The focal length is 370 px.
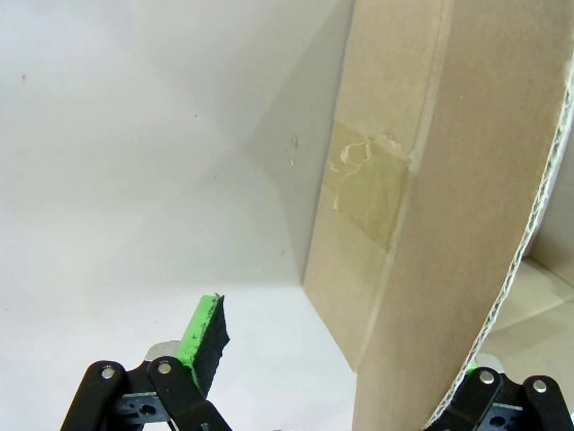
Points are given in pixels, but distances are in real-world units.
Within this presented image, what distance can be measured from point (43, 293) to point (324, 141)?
0.811 ft

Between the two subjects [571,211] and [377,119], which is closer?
[377,119]

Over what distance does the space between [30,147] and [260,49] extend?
0.165 m

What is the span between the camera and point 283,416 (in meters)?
0.407

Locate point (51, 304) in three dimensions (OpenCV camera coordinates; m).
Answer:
(-0.186, 0.070, 0.249)

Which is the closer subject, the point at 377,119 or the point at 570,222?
the point at 377,119

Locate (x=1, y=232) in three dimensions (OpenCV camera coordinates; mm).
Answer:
(-205, 12, 213)

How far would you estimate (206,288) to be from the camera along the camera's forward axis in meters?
0.291

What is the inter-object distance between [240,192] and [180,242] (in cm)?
5.7

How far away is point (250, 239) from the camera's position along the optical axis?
0.286 m

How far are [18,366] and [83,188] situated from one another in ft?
0.635

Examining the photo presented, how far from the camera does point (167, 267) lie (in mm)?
271

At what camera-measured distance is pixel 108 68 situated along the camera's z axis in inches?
7.87

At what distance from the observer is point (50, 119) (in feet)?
0.653

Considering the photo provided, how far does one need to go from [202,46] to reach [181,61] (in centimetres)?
1.6

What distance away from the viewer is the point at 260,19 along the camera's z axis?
0.716ft

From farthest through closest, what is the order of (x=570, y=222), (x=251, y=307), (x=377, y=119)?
(x=570, y=222) > (x=251, y=307) > (x=377, y=119)

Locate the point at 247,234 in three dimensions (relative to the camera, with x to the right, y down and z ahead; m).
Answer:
(-0.030, 0.014, 0.283)

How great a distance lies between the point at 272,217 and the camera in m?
0.285

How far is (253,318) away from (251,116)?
175 millimetres

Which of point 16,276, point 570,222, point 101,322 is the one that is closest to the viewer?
point 16,276

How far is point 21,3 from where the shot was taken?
16.0cm

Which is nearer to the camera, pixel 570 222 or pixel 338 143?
pixel 338 143
